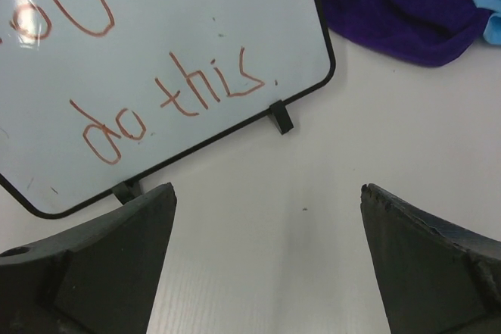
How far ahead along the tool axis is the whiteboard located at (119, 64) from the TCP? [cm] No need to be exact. 13 cm
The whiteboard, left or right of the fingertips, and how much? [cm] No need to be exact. left: 11 cm
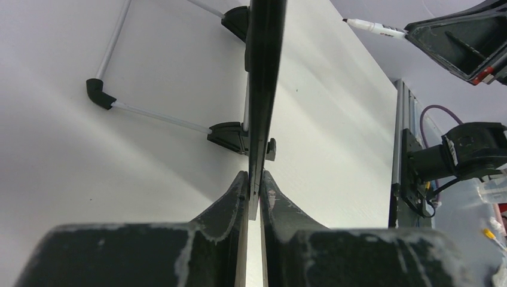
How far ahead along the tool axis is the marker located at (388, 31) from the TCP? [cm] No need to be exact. 19 cm
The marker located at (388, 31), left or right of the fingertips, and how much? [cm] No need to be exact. right: 14 cm
